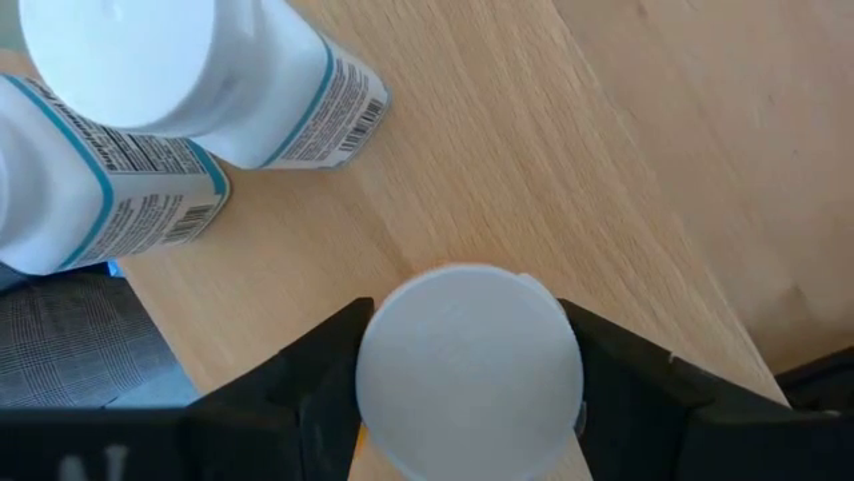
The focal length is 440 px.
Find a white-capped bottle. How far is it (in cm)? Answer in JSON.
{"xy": [218, 72], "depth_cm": 7.6}
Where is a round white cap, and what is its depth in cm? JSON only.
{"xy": [120, 51], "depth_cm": 7.4}
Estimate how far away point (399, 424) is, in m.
0.09
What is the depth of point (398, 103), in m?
0.15
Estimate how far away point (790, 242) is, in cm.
17.4
